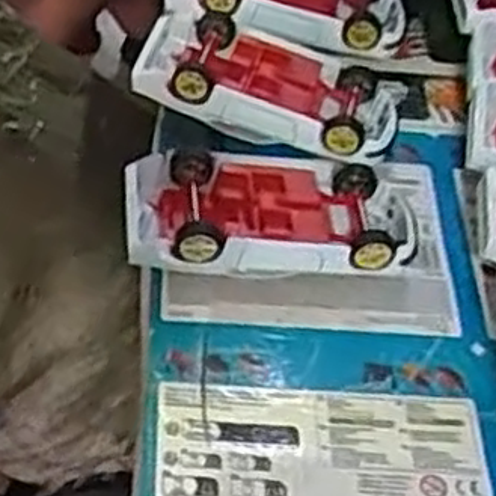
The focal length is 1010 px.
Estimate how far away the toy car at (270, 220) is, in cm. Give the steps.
Edges: (125, 213), (416, 213)
Real size: about 13.4 cm
Size in pixels = 416 - 125 = 291 px
Distance = focal length * real size / size in pixels = 1010 * 13.4 / 291 = 46.5 cm
